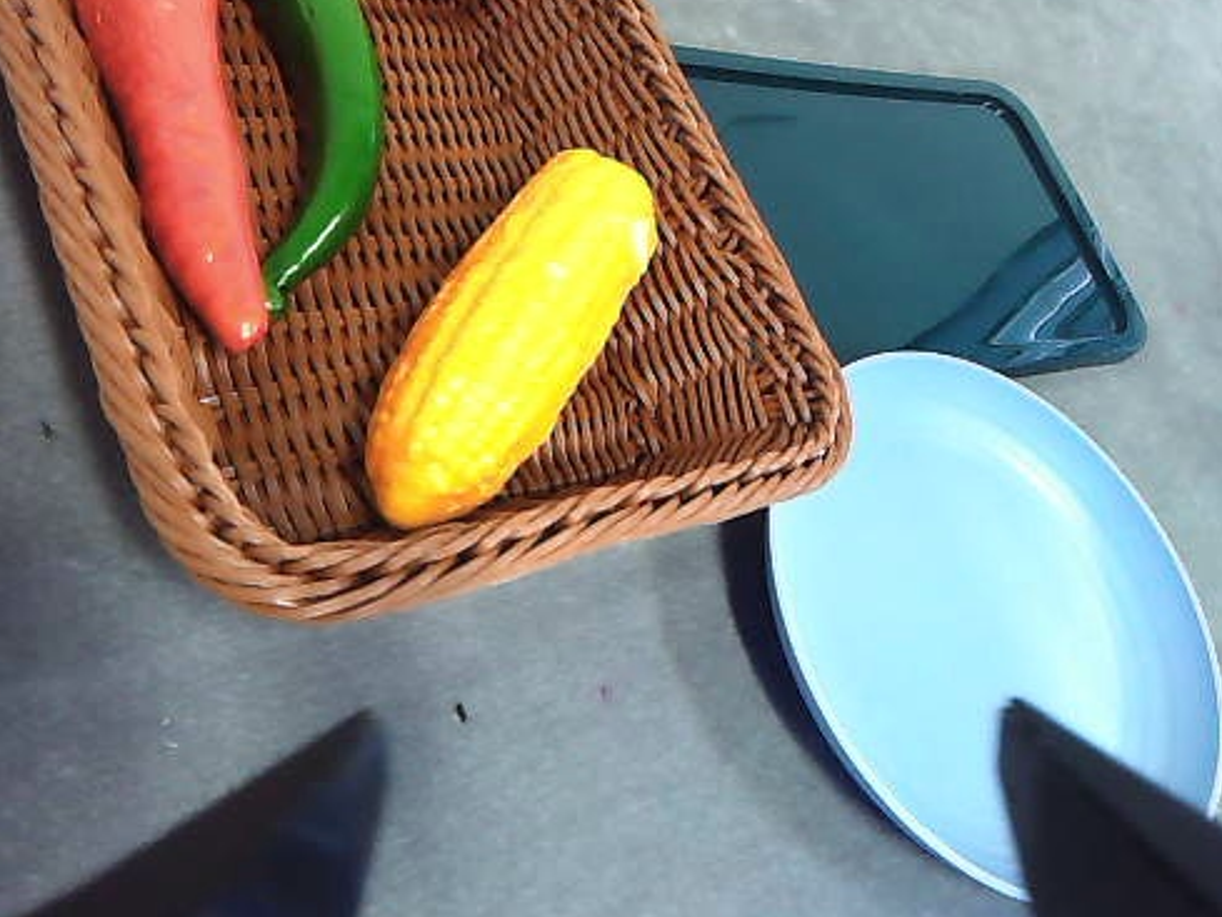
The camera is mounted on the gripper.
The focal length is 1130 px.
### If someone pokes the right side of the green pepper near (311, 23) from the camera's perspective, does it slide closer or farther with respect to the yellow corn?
farther

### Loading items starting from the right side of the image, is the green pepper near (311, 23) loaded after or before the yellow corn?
after

